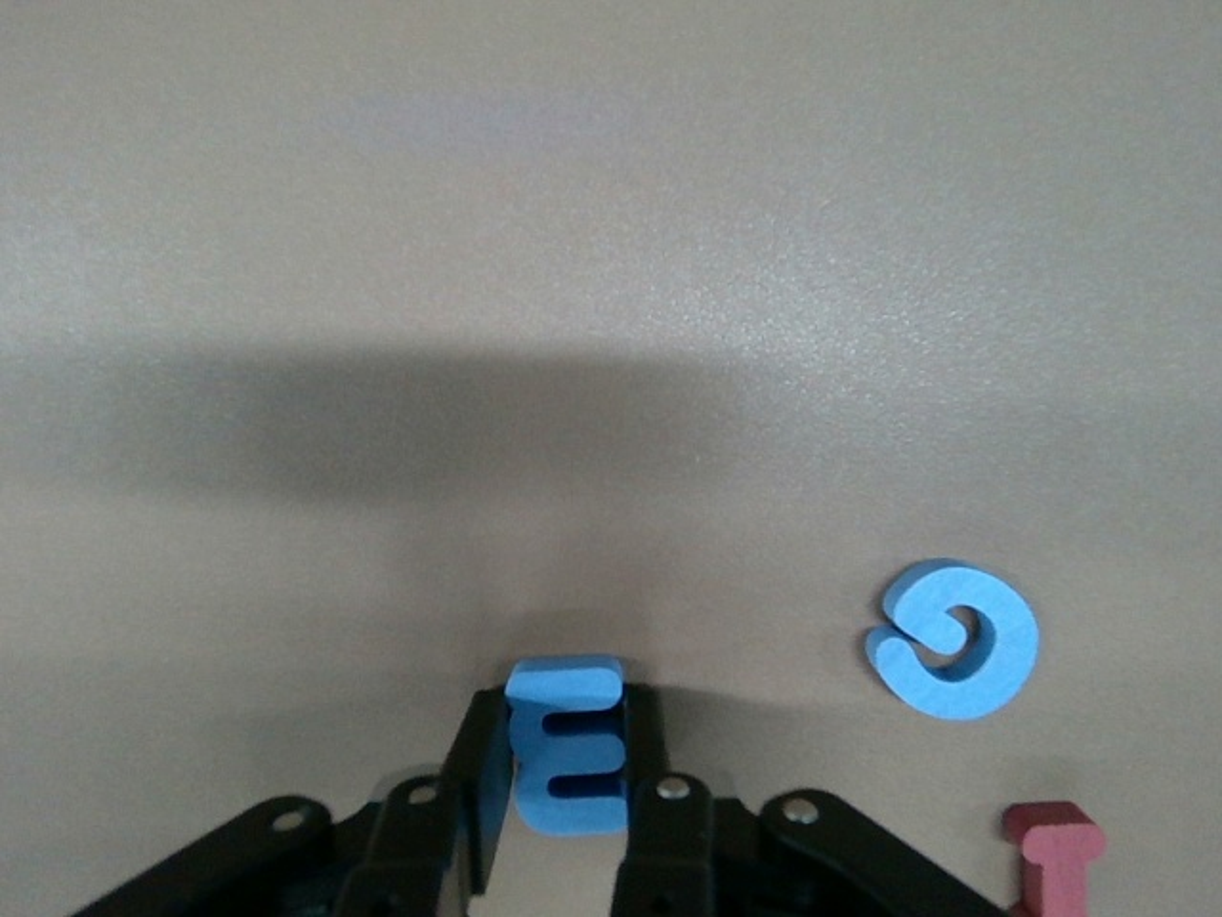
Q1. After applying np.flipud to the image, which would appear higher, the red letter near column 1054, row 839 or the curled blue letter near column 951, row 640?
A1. the red letter

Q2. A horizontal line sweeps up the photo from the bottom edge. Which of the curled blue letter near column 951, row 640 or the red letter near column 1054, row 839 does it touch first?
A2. the red letter

